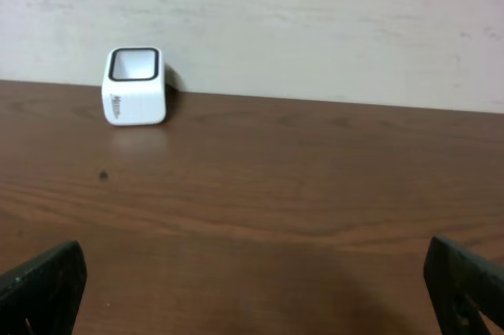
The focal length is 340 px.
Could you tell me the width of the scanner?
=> approx. 85 mm
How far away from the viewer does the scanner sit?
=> approx. 476 mm
